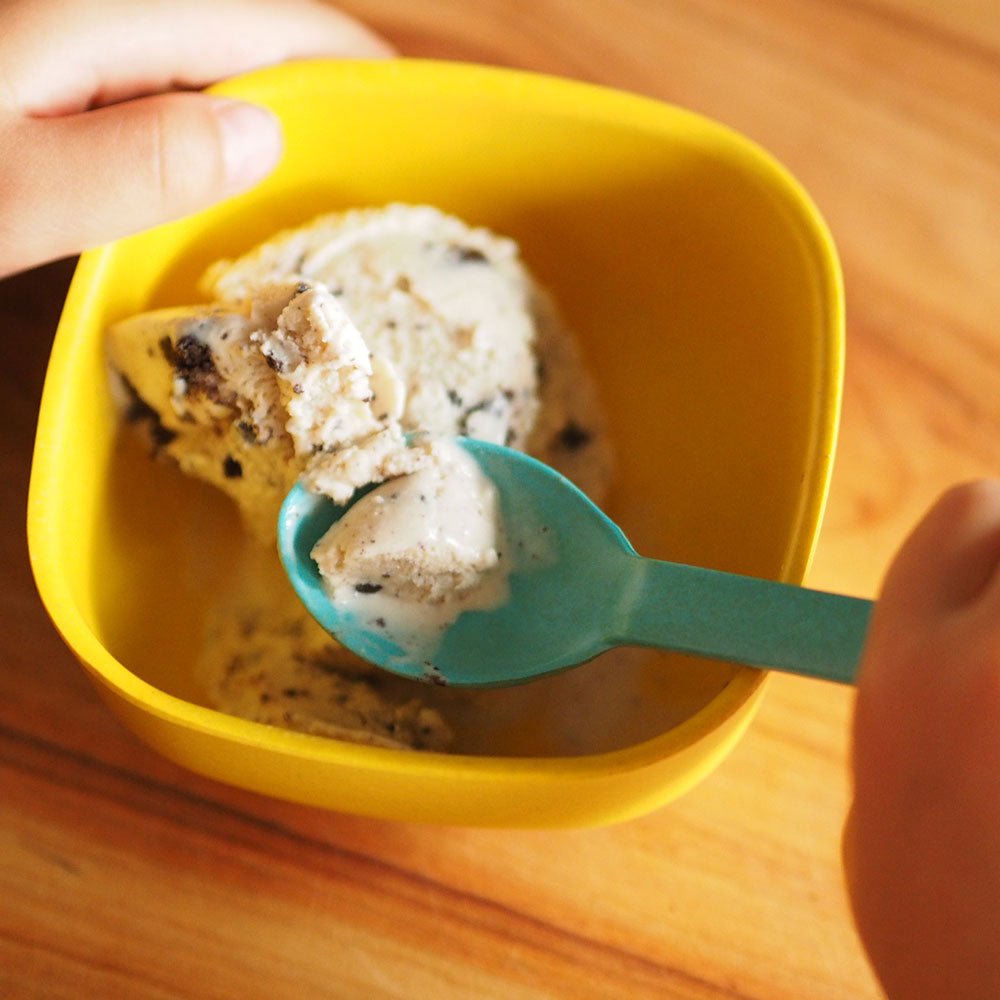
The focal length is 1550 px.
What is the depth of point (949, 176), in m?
0.27
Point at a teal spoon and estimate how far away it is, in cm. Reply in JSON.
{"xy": [586, 594], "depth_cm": 20.5}
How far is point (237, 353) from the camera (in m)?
0.21
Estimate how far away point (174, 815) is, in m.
0.21
